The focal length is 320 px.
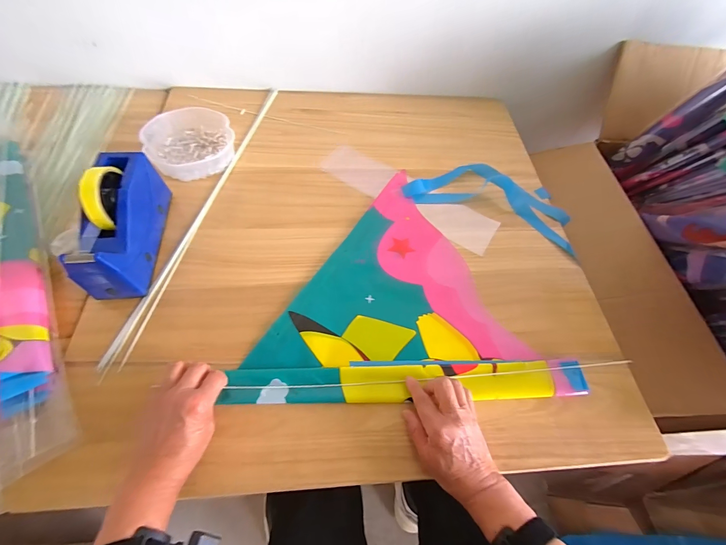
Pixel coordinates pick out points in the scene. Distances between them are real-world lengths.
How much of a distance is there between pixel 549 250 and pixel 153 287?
0.652 meters

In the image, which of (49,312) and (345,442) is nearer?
(345,442)

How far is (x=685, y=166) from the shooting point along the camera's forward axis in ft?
2.230

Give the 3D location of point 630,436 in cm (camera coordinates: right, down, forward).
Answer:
(35.1, 21.5, 42.1)

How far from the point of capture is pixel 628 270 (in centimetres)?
61.0

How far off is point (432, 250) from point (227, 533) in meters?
0.811

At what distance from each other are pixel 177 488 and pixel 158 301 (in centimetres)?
25.4

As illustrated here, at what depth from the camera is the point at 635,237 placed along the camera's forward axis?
62.2cm

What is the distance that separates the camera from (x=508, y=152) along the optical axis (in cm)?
70.2

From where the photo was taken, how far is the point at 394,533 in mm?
768

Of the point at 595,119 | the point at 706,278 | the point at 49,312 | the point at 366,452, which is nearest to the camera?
the point at 366,452

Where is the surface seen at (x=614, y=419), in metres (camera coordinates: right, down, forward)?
(0.335, 0.195, 0.428)

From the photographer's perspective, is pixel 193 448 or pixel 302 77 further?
pixel 302 77

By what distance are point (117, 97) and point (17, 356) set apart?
592 millimetres

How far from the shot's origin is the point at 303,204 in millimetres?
577

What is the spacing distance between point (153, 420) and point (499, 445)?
396 mm

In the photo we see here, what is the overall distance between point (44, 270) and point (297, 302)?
0.361 m

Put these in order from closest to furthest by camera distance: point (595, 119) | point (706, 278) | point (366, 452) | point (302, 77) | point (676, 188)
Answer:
1. point (366, 452)
2. point (706, 278)
3. point (676, 188)
4. point (595, 119)
5. point (302, 77)

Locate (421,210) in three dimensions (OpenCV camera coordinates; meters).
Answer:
(0.108, -0.114, 0.590)

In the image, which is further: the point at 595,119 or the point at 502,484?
the point at 595,119

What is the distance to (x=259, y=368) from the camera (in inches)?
16.66

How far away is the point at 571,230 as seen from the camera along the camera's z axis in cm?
71.8

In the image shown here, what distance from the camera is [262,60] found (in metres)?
0.807
